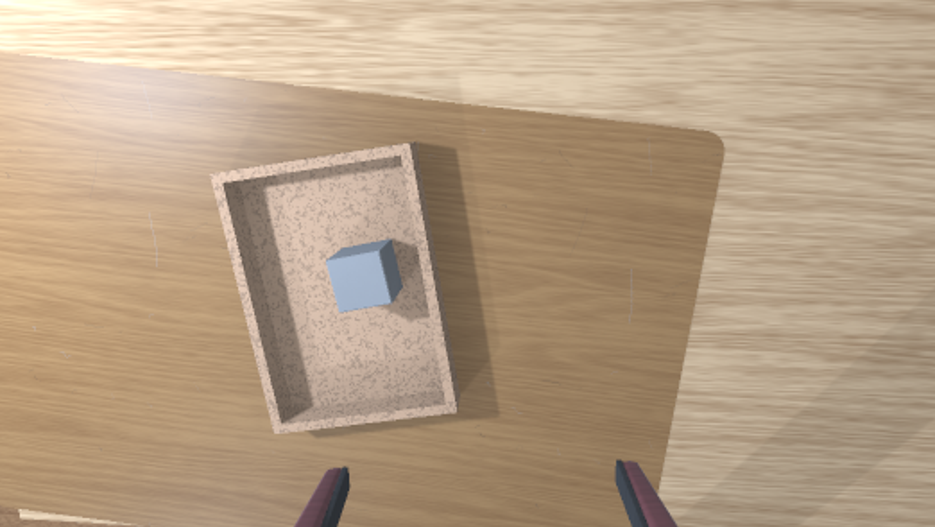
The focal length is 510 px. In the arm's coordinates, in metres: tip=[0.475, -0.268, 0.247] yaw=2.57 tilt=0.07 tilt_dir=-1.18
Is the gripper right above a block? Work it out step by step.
Block: at (364, 275)
Where the gripper would land: (496, 262)
Error right in the image: about -0.093 m
Error up in the image: about 0.002 m
Image right, in the arm's axes = (cos(yaw), sin(yaw)) = (cos(2.57), sin(2.57)) = (-0.841, 0.541)
Image up, in the arm's axes = (-sin(yaw), cos(yaw)) = (-0.541, -0.841)
Move = error right * image right + error up * image up = -0.093 * (-0.841, 0.541) + 0.002 * (-0.541, -0.841) = (0.077, -0.052) m
Goal = tip + move = (0.475, -0.268) + (0.077, -0.052) = (0.552, -0.320) m
Distance to move = sqrt(0.077^2 + (-0.052)^2) = 0.093 m
Lined up (within 0.02 m)? 0.093 >= 0.02, so no
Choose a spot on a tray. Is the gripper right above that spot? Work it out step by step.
Tray: at (298, 302)
Where the gripper would land: (496, 262)
Error right in the image: about -0.159 m
Error up in the image: about -0.031 m
Image right, in the arm's axes = (cos(yaw), sin(yaw)) = (cos(2.57), sin(2.57)) = (-0.841, 0.541)
Image up, in the arm's axes = (-sin(yaw), cos(yaw)) = (-0.541, -0.841)
Move = error right * image right + error up * image up = -0.159 * (-0.841, 0.541) + (-0.031) * (-0.541, -0.841) = (0.150, -0.060) m
Goal = tip + move = (0.475, -0.268) + (0.150, -0.060) = (0.625, -0.328) m
Distance to move = sqrt(0.150^2 + (-0.060)^2) = 0.162 m
Lined up (within 0.02 m)? 0.162 >= 0.02, so no
